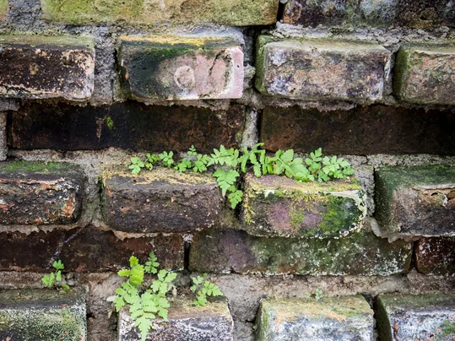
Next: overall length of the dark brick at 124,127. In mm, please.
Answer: 213 mm
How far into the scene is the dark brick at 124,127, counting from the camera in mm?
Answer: 902 mm
